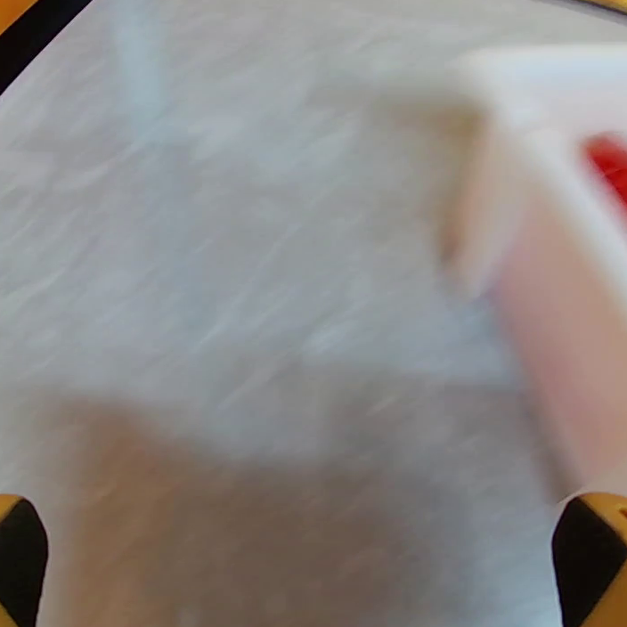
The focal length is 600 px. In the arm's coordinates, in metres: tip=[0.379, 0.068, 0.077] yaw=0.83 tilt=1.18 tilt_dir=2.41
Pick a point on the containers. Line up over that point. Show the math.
Containers: at (573, 308)
Spot straight below the gripper: (262, 567)
Error right in the image: about 0.084 m
Error up in the image: about 0.051 m
Image right, in the arm's axes = (cos(yaw), sin(yaw)) = (cos(0.83), sin(0.83)) = (0.675, 0.738)
Image up, in the arm's axes = (-sin(yaw), cos(yaw)) = (-0.738, 0.675)
Move = error right * image right + error up * image up = 0.084 * (0.675, 0.738) + 0.051 * (-0.738, 0.675) = (0.019, 0.096) m
Goal = tip + move = (0.379, 0.068) + (0.019, 0.096) = (0.398, 0.164) m
Length of the move = sqrt(0.019^2 + 0.096^2) = 0.098 m
Lined up before the move (within 0.02 m)? 0.098 >= 0.02, so no
